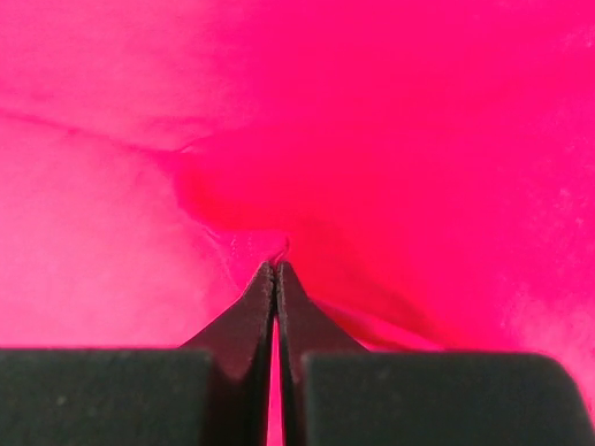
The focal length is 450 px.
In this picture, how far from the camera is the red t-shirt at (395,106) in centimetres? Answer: The camera's distance to the red t-shirt at (395,106) comes out to 18.2cm.
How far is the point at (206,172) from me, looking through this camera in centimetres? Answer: The camera's distance to the point at (206,172) comes out to 20.9cm.
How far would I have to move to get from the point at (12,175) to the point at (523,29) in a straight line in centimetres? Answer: As the crow flies, the point at (12,175) to the point at (523,29) is 24.7cm.
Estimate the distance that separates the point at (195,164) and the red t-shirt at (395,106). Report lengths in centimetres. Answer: The segment joining the point at (195,164) and the red t-shirt at (395,106) has a length of 9.3cm.
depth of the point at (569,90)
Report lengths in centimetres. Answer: The z-distance from the camera to the point at (569,90) is 16.8cm.
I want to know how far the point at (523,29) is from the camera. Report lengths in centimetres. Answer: In this image, the depth of the point at (523,29) is roughly 16.4cm.
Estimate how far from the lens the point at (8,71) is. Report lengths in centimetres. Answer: Measured from the camera, the point at (8,71) is 21.1cm away.
